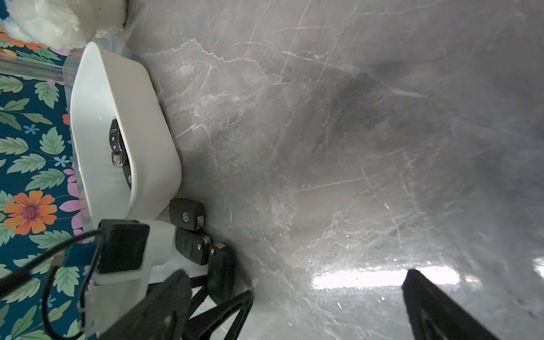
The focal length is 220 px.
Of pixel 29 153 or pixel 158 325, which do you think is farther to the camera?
pixel 29 153

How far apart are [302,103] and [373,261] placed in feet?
0.436

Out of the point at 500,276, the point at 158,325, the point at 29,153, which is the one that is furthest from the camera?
the point at 29,153

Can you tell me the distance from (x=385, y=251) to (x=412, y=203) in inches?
1.54

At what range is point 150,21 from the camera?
13.47 inches

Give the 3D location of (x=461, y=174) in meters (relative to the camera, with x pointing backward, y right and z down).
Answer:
(-0.128, 0.118, 0.003)

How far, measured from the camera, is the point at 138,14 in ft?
1.200

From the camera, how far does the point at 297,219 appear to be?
0.203 m

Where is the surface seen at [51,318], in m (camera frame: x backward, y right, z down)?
(-0.611, -0.548, 0.343)

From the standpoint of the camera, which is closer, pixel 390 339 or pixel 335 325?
pixel 390 339

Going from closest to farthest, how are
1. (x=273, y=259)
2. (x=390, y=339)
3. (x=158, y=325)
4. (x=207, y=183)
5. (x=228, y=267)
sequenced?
(x=158, y=325) < (x=390, y=339) < (x=273, y=259) < (x=228, y=267) < (x=207, y=183)

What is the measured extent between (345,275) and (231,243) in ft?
0.440

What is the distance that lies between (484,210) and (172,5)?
398 mm

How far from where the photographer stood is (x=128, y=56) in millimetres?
394

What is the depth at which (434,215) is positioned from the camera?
13.8cm

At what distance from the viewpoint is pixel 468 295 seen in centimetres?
13.1

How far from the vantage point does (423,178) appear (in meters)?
0.140

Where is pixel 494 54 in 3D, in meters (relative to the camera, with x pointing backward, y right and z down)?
(-0.114, 0.129, -0.062)

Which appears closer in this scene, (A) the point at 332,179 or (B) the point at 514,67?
(B) the point at 514,67

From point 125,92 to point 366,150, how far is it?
11.69 inches

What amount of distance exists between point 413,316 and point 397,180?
0.086 m

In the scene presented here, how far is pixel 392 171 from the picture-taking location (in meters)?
0.151

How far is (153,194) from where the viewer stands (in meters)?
0.276
